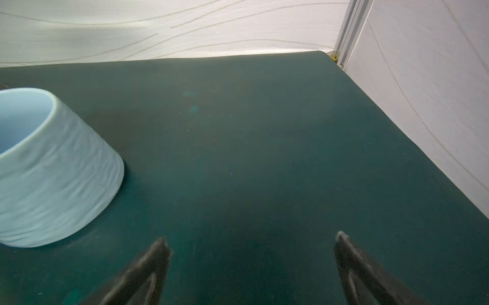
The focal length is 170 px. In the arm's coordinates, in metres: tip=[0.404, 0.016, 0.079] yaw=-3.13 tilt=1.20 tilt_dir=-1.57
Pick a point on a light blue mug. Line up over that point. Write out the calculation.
Light blue mug: pixel (53, 169)
Going straight down, the gripper lands at: (245, 271)
Offset right in the picture ≈ -0.146 m
Offset up in the picture ≈ 0.049 m
Picture right, in the arm's axes = (cos(yaw), sin(yaw)) = (cos(-3.13), sin(-3.13)) = (-1.000, -0.012)
Picture up, in the arm's axes = (-sin(yaw), cos(yaw)) = (0.012, -1.000)
Move = offset right * picture right + offset up * picture up = -0.146 * (-1.000, -0.012) + 0.049 * (0.012, -1.000) = (0.147, -0.047) m
New position = tip + move = (0.404, 0.016) + (0.147, -0.047) = (0.551, -0.031) m
Length of the move = sqrt(0.147^2 + (-0.047)^2) = 0.154 m
Lined up before the move (within 0.02 m)? 0.154 >= 0.02, so no
